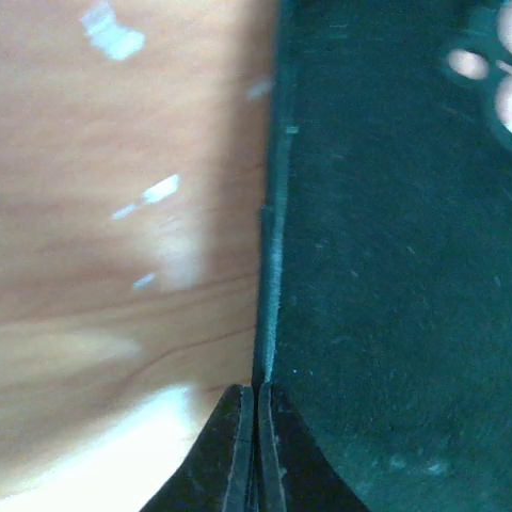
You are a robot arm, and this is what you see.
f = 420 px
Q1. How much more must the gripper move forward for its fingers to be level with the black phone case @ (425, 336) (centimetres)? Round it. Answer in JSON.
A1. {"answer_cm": 3}

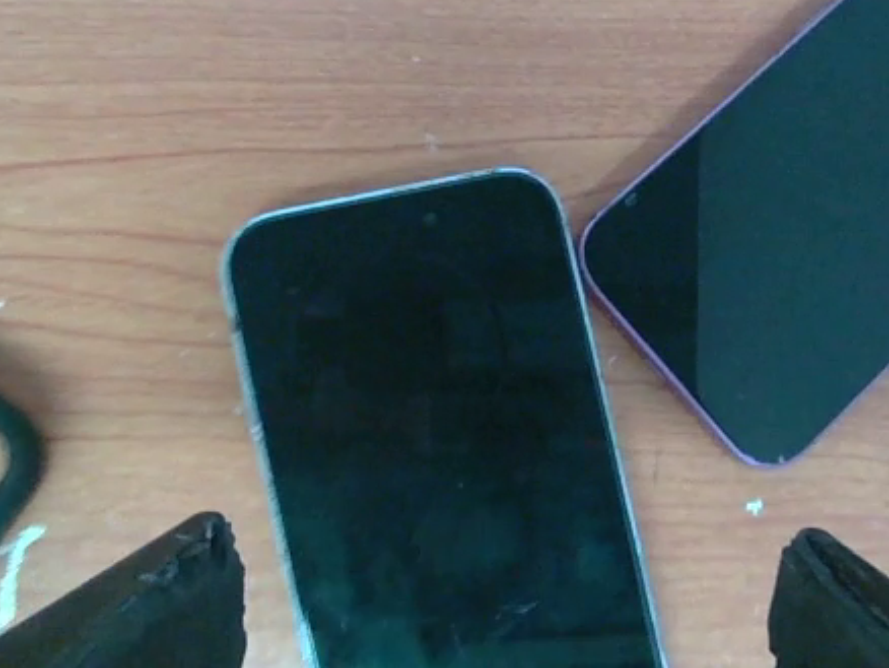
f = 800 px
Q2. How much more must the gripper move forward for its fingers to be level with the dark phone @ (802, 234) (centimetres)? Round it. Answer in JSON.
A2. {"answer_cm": 10}

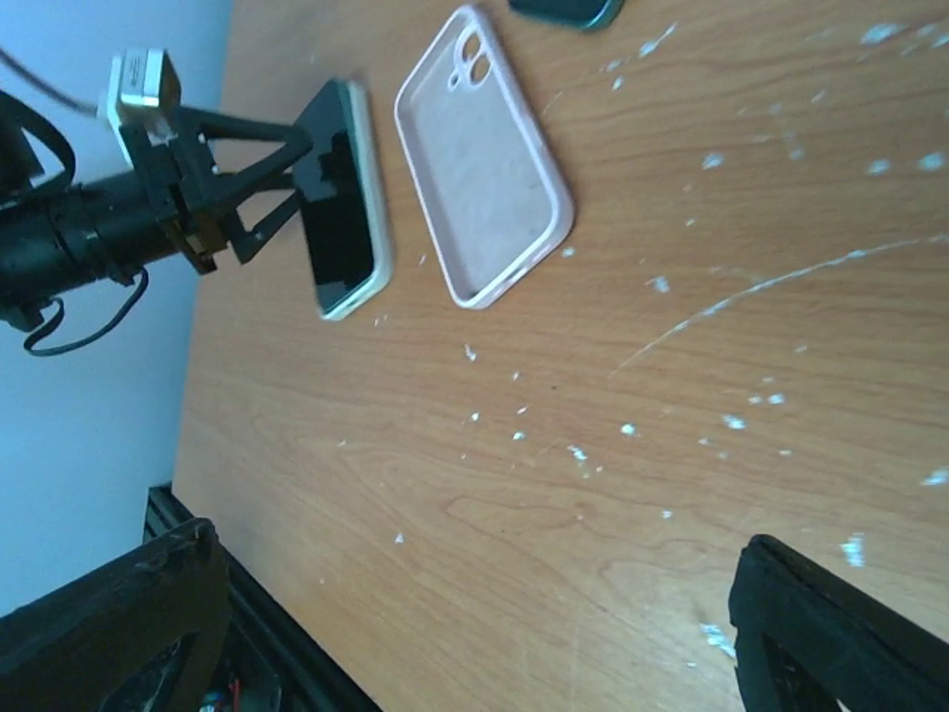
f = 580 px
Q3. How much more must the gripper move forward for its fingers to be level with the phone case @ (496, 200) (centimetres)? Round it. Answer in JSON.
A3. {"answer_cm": 21}

